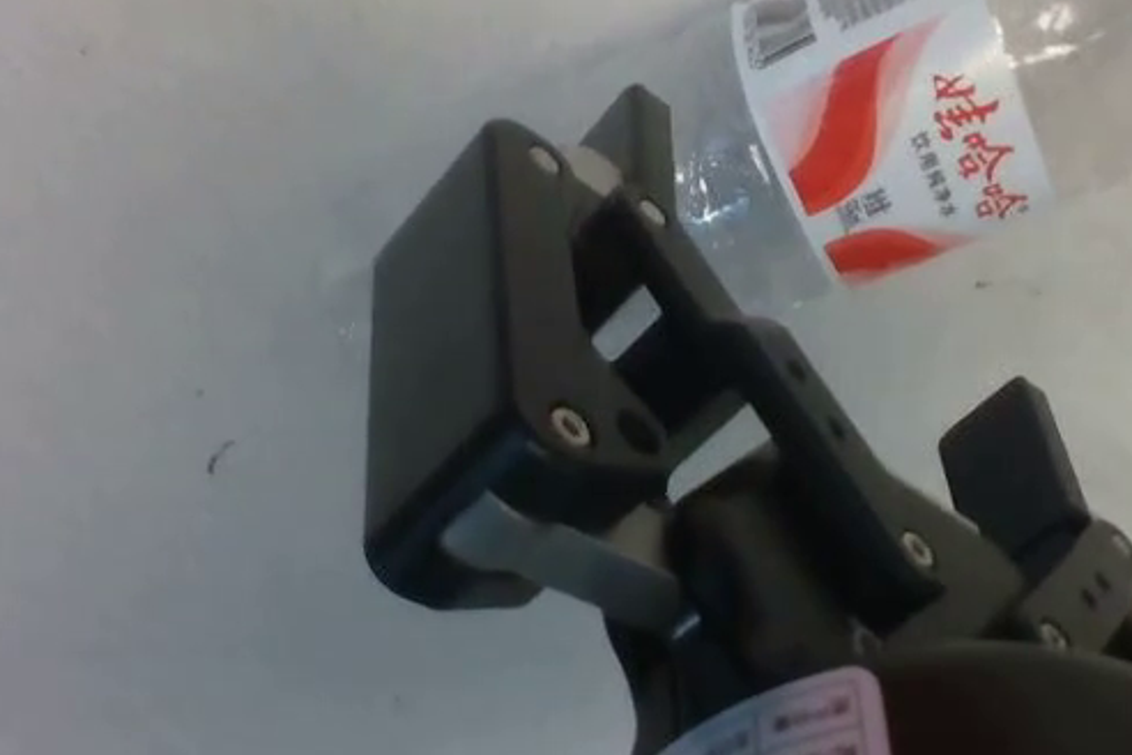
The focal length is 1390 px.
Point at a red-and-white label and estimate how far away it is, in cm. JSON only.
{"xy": [873, 63], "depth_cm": 27.0}
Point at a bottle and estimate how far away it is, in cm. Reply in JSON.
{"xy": [965, 74], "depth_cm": 26.7}
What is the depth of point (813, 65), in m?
0.274
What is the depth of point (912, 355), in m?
0.391
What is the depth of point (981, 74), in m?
0.267
